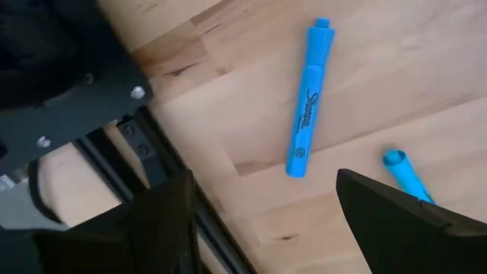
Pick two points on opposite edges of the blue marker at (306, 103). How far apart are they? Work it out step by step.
Actual span ≈ 12.3 cm
Edge pixels: (293, 176), (323, 18)
Span in pixels = √((323 − 293)² + (176 − 18)²) = 161 px
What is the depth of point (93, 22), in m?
0.165
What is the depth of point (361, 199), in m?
0.088
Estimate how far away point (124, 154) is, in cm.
23.8
